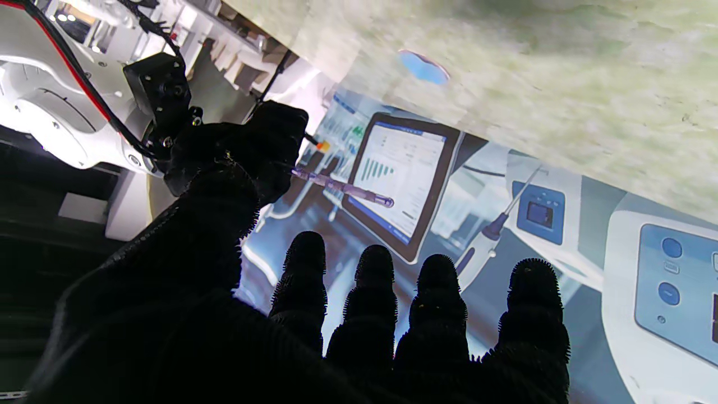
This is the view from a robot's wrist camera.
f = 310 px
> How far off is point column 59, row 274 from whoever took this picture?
275.7 cm
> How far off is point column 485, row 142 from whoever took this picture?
76.6 cm
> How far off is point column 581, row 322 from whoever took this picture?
50.6 cm
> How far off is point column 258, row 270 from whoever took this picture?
122.8 cm
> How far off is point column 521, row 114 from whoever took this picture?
42.7 cm
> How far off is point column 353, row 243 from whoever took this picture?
94.4 cm
